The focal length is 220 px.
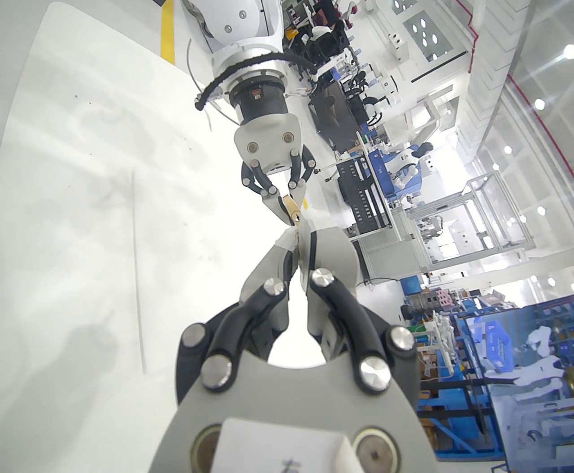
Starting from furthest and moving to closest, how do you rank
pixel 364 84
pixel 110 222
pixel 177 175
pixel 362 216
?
pixel 364 84
pixel 362 216
pixel 177 175
pixel 110 222

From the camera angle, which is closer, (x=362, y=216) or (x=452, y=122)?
(x=362, y=216)

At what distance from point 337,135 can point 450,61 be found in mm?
3696

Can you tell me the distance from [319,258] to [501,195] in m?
3.921

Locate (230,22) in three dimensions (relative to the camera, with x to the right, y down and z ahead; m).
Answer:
(-0.054, -0.198, 0.188)

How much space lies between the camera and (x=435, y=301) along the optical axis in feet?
16.808

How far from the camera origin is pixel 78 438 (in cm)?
18.5

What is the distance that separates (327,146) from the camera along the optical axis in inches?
186.90

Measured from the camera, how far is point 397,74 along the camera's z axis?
554.8 cm

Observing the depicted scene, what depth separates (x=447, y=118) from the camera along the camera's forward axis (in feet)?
20.202

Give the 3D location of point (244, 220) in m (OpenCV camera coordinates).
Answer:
(-0.098, -0.023, 0.495)

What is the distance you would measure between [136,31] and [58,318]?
2.084 m

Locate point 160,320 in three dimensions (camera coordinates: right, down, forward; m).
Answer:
(-0.177, 0.126, 0.291)

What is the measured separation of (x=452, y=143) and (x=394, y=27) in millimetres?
3660

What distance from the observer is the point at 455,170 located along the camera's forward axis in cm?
602.6

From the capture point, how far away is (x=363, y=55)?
18.435ft

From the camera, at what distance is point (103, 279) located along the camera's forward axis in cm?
25.5

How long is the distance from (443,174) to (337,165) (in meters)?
4.878

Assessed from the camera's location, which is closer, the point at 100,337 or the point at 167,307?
the point at 100,337

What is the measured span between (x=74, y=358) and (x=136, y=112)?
0.386 metres

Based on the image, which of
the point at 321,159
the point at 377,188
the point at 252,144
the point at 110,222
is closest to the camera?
the point at 252,144

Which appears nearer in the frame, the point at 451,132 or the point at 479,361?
the point at 479,361

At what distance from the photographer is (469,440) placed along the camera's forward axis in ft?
6.136
